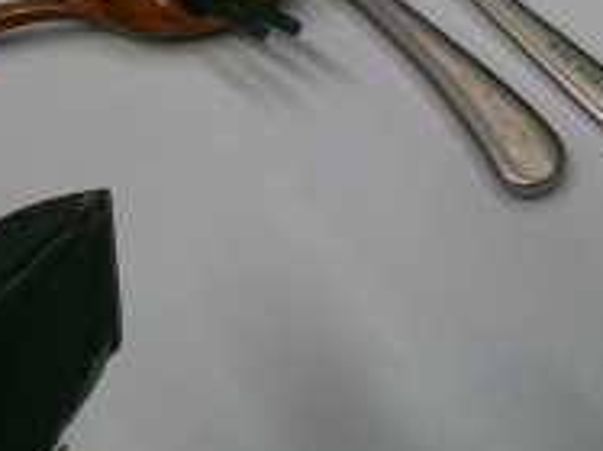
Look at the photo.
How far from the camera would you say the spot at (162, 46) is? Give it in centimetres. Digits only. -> 21.8
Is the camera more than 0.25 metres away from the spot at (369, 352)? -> No
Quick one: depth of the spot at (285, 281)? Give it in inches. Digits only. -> 6.3
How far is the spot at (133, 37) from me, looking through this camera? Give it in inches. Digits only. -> 8.8
